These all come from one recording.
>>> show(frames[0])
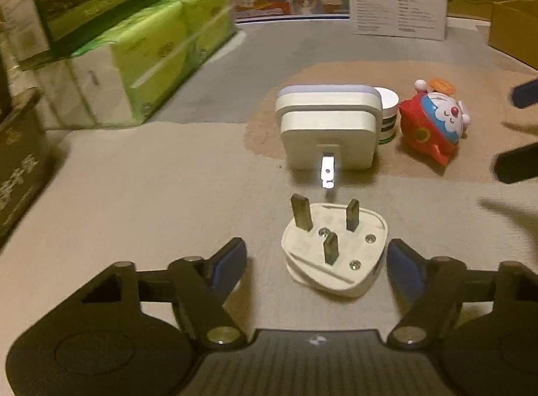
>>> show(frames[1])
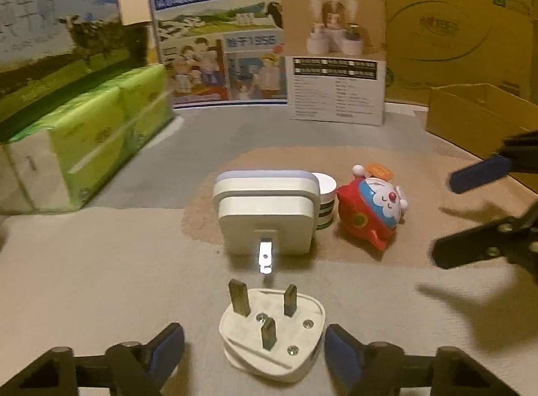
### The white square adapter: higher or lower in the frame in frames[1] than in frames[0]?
Lower

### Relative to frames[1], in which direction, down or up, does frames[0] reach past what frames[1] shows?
Down

